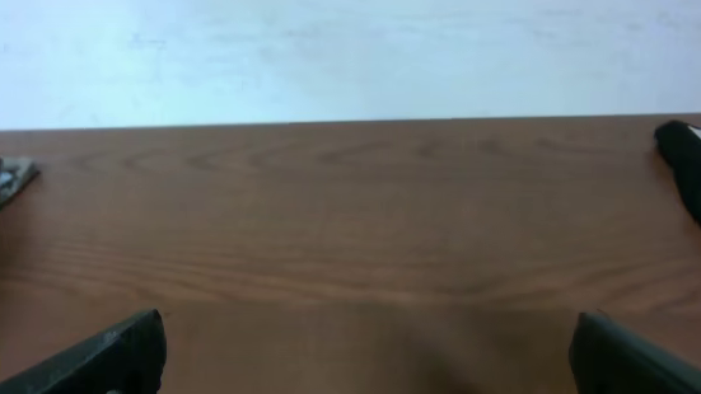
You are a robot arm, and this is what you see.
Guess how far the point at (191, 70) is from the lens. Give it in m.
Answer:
0.639
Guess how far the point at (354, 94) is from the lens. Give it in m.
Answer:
0.627
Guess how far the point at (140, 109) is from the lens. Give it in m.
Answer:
0.697
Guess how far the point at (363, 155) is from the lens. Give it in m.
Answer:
0.577
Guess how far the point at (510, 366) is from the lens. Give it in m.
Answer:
0.324
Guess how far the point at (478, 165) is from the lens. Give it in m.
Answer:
0.533
